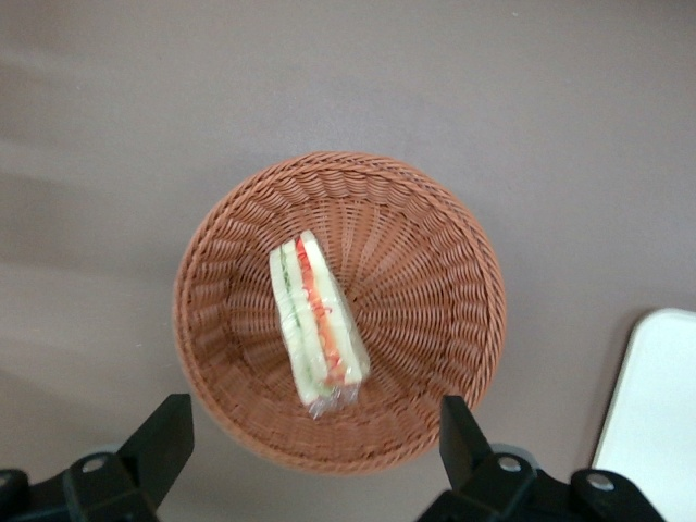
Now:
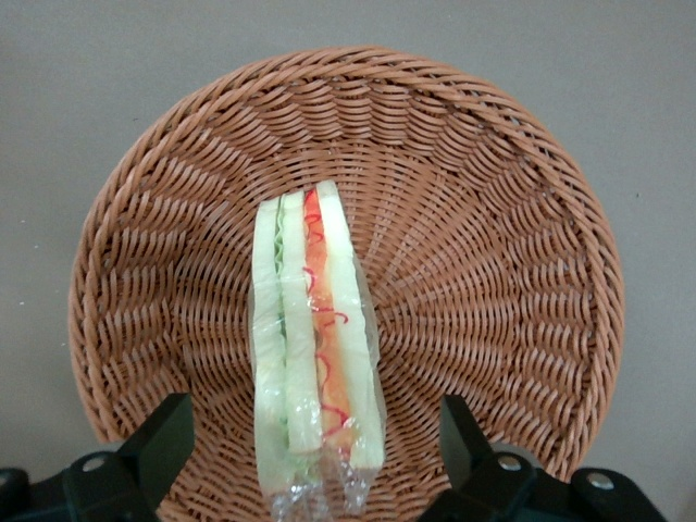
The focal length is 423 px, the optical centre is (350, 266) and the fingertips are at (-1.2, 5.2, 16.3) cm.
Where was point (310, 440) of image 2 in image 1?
[322, 375]
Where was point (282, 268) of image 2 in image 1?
[290, 290]
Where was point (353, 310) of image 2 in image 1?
[334, 304]
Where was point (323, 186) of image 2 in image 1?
[304, 235]
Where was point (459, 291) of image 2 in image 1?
[404, 278]
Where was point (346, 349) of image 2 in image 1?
[332, 326]
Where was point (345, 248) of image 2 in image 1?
[323, 270]
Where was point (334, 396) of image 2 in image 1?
[330, 351]
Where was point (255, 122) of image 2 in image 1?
[256, 207]
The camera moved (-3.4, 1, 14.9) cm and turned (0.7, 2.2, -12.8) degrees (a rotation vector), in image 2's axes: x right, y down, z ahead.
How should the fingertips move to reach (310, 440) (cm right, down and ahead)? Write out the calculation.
Match in image 1: (322, 375)
Lens distortion: small
With the camera's turn undone = (322, 375) rotated by (-0.7, -2.2, 12.8) degrees = (281, 370)
Shift in y = 370 - 440 = -70 px
Pixels from centre = 370 - 266 = 104 px
Depth = (focal length * move down - pixels from centre * move ahead) / shift = (423 * 1 - 104 * 14.9) / (-70) = (423 - 1549.6) / (-70) = -1126.6 / (-70) = 16.1 cm
Right of the camera = (x - centre x) * depth / focal length = (310 - 350) * 16.1 / 423 = -1.5 cm
Down from the camera = (y - centre y) * depth / focal length = (440 - 266) * 16.1 / 423 = 6.6 cm
Offset = (right, down, depth) - fingertips = (-1.5, 6.6, 16.1) - (-1.2, 5.2, 16.3) = (-0.3, 1.4, -0.2) cm
Between the fingers? maybe
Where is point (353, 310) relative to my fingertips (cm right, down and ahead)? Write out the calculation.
Match in image 1: (334, 304)
Lens distortion: small
With the camera's turn undone = (334, 304) rotated by (-0.7, -2.2, 12.8) degrees = (309, 303)
Shift in x = 309 - 353 = -44 px
Pixels from centre = 309 - 350 = -41 px
Depth = (focal length * move right - pixels from centre * move ahead) / shift = (423 * (-3.4) - (-41) * 14.9) / (-44) = (-1438.2 - (-610.9)) / (-44) = -827.3 / (-44) = 18.8 cm
Right of the camera = (x - centre x) * depth / focal length = (353 - 350) * 18.8 / 423 = 0.1 cm
Down from the camera = (y - centre y) * depth / focal length = (310 - 266) * 18.8 / 423 = 2.0 cm
Offset = (right, down, depth) - fingertips = (0.1, 2.0, 18.8) - (-1.2, 5.2, 16.3) = (1.3, -3.2, 2.5) cm
Between the fingers? no
